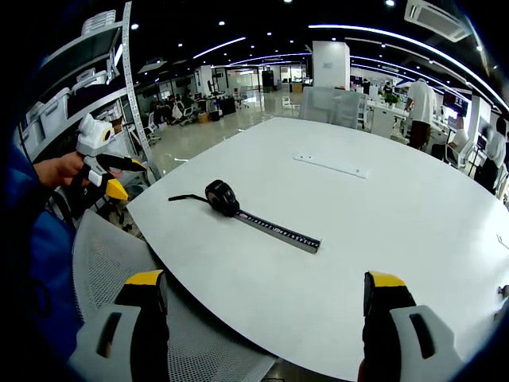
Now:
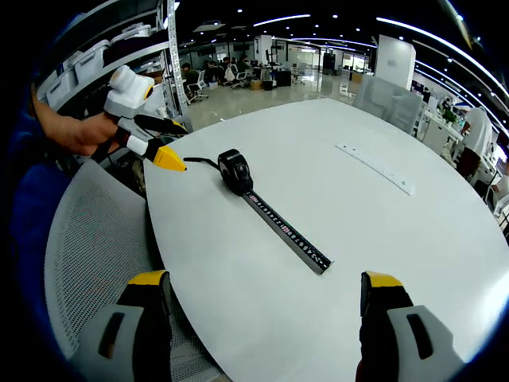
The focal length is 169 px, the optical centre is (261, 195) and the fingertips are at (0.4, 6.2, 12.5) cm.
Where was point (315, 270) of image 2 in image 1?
[310, 251]
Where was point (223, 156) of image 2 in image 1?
[210, 187]
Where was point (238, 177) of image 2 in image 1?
[228, 201]
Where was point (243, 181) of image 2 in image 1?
[232, 204]
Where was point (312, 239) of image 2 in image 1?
[299, 230]
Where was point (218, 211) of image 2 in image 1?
[215, 233]
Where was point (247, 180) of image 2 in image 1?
[234, 202]
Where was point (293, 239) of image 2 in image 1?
[285, 235]
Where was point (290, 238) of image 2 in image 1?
[283, 235]
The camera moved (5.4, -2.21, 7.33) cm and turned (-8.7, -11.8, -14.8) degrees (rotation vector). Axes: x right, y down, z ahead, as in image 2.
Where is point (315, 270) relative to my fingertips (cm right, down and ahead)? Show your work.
Match in image 1: (310, 251)
Lens distortion: too large to triangulate
Estimated depth ≈ 24.3 cm
Right of the camera ≈ 8.7 cm
Down from the camera ≈ 12.1 cm
From the fingertips = (right, down, depth) − fingertips = (8.7, 12.1, 24.3) − (0.4, 6.2, 12.5) = (8.3, 5.9, 11.8) cm
Between the fingers? no
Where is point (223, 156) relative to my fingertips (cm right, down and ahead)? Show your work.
Match in image 1: (210, 187)
Lens distortion: small
Without the rotation = (210, 187) rotated by (8.7, 11.8, 14.8) degrees = (252, 154)
Disparity in x = 252 − 223 = 29 px
Pixels from centre = 252 − 261 = -9 px
Depth = (focal length × move right − pixels from centre × move ahead) / disparity = (169 × 5.4 − (-9) × 7.33) / 29 = (912.6 − (-65.97)) / 29 = 978.57 / 29 = 33.7 cm
Right of the camera ≈ -7.8 cm
Down from the camera ≈ -8.1 cm
From the fingertips = (right, down, depth) − fingertips = (-7.8, -8.1, 33.7) − (0.4, 6.2, 12.5) = (-8.2, -14.3, 21.2) cm
Between the fingers? no
